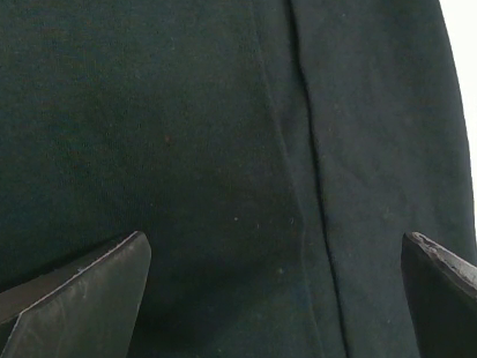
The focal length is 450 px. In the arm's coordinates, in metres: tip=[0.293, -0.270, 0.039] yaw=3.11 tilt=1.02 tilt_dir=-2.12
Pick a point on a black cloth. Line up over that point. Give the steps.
Black cloth: pixel (211, 72)
Spot straight below the gripper: (234, 234)
Error right in the image ≈ -0.010 m
Error up in the image ≈ 0.059 m
Image right, in the arm's axes = (cos(yaw), sin(yaw)) = (cos(3.11), sin(3.11)) = (-1.000, 0.032)
Image up, in the arm's axes = (-sin(yaw), cos(yaw)) = (-0.032, -1.000)
Move = error right × image right + error up × image up = -0.010 × (-1.000, 0.032) + 0.059 × (-0.032, -1.000) = (0.008, -0.059) m
Target = tip + move = (0.293, -0.270) + (0.008, -0.059) = (0.301, -0.329) m
Distance to move = √(0.008² + (-0.059)²) = 0.060 m
Lined up before moving (within 0.02 m)? 0.060 ≥ 0.02, so no
